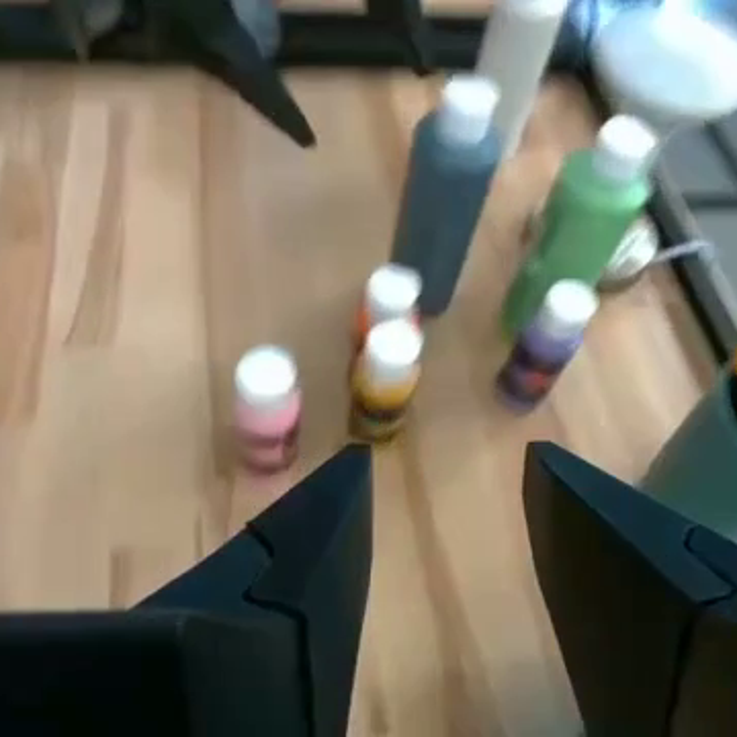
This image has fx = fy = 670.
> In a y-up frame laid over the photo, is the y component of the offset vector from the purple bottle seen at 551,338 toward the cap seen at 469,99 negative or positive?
positive
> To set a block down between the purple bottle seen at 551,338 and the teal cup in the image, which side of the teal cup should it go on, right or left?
left
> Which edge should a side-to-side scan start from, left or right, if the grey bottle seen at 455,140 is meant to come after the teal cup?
right
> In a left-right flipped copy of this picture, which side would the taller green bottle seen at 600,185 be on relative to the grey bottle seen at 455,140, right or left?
left
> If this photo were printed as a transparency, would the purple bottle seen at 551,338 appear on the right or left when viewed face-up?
right
